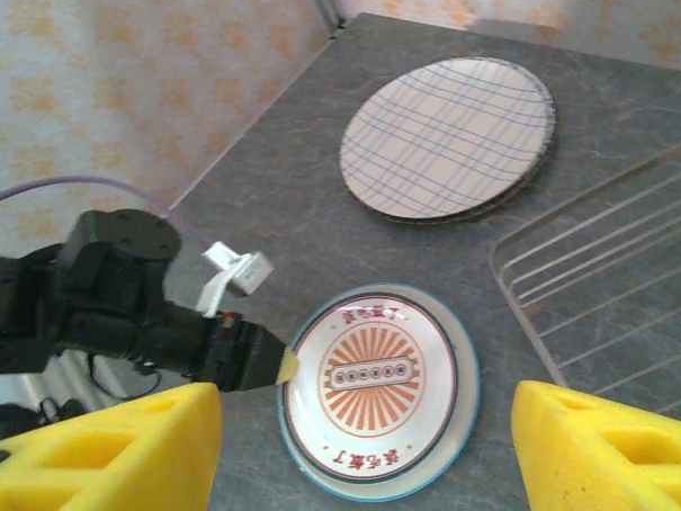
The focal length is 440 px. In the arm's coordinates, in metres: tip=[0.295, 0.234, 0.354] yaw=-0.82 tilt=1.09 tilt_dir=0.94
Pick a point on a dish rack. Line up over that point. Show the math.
Dish rack: at (609, 280)
Where the gripper would land: (509, 499)
Offset right in the image: about 0.123 m
Offset up in the image: about 0.175 m
Image right, in the arm's axes = (cos(yaw), sin(yaw)) = (cos(-0.82), sin(-0.82)) = (0.682, -0.731)
Image up, in the arm's axes = (-sin(yaw), cos(yaw)) = (0.731, 0.682)
Move = offset right * image right + offset up * image up = 0.123 * (0.682, -0.731) + 0.175 * (0.731, 0.682) = (0.212, 0.029) m
New position = tip + move = (0.295, 0.234) + (0.212, 0.029) = (0.507, 0.263) m
Length of the move = sqrt(0.212^2 + 0.029^2) = 0.214 m
Lined up before moving (within 0.02 m)? 0.214 >= 0.02, so no
